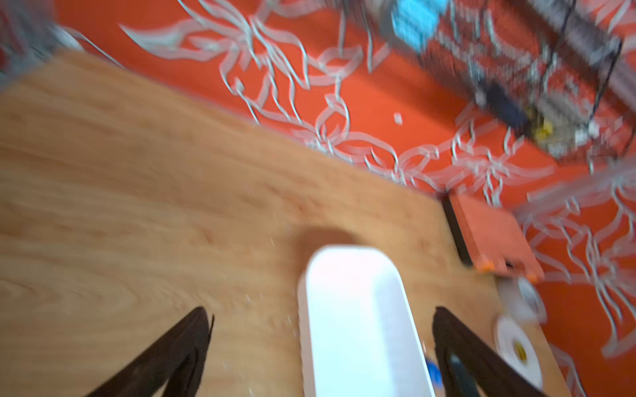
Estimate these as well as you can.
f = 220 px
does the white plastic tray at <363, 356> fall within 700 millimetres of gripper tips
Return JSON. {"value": true}
